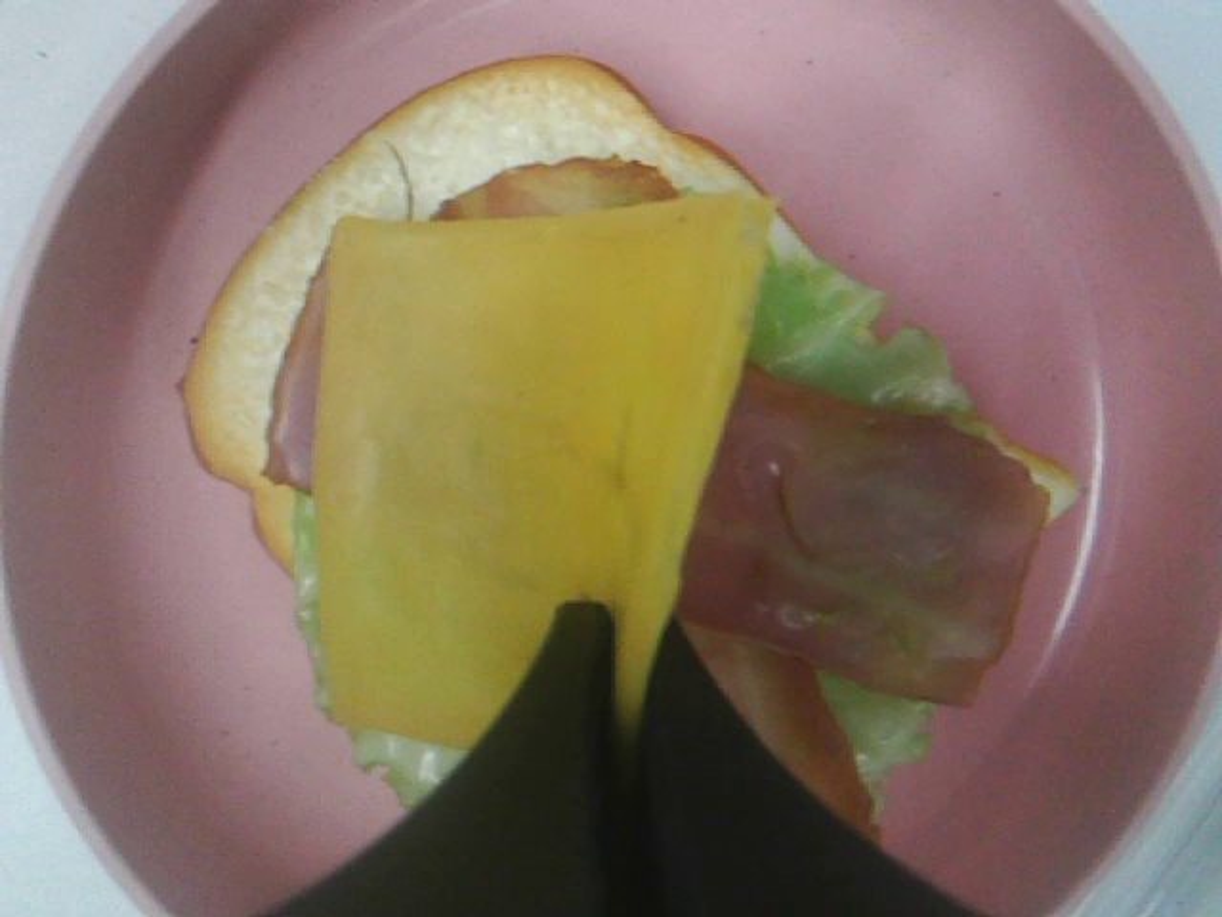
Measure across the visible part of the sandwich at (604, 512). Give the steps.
True size: about 13.6 cm
Opposite edges: (275, 220), (890, 767)
Size in pixels = sqrt((890 - 275)^2 + (767 - 220)^2) = 823 px
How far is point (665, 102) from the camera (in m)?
0.173
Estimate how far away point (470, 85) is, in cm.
15.7
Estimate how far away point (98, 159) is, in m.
0.146
